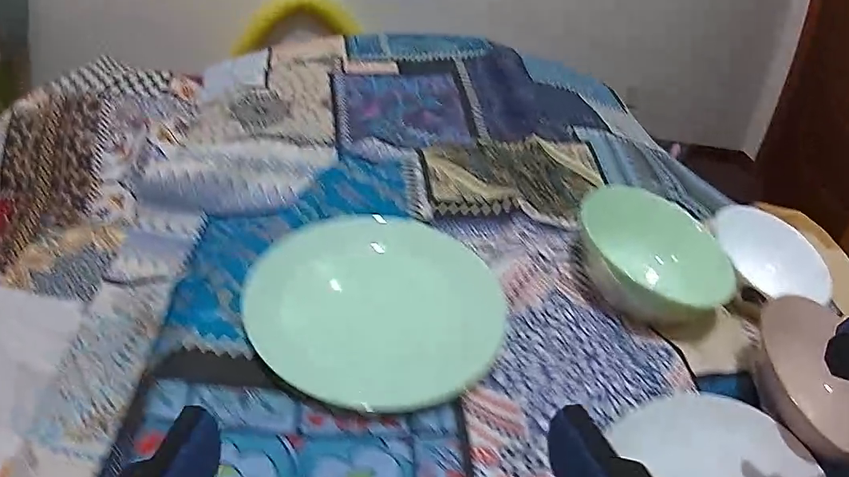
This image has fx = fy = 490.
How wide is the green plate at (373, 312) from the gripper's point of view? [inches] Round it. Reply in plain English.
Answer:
The green plate at (373, 312) is roughly 7 inches across.
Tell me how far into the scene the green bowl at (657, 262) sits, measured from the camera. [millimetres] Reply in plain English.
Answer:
The green bowl at (657, 262) has a depth from the camera of 381 millimetres.
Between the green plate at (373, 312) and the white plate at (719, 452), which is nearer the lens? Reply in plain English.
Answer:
Between the white plate at (719, 452) and the green plate at (373, 312), the one closer to the camera is the white plate.
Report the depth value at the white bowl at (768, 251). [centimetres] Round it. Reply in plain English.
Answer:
From the viewpoint of this photo, the white bowl at (768, 251) is 39 centimetres away.
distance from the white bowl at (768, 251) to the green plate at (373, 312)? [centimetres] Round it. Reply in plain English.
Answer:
distance from the white bowl at (768, 251) to the green plate at (373, 312) is roughly 40 centimetres
